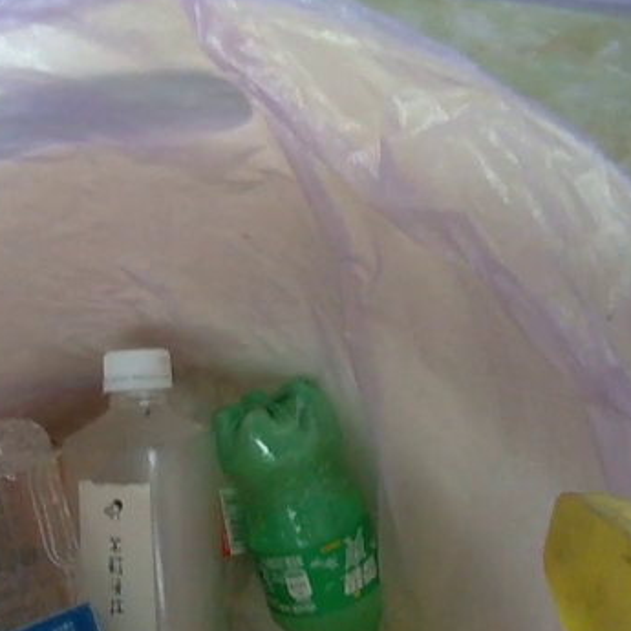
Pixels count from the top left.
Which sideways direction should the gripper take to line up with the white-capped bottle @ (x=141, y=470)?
left
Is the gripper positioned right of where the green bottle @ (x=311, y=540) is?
no
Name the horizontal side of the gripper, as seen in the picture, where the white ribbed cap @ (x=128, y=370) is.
left
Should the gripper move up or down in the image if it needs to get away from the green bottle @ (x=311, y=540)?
up
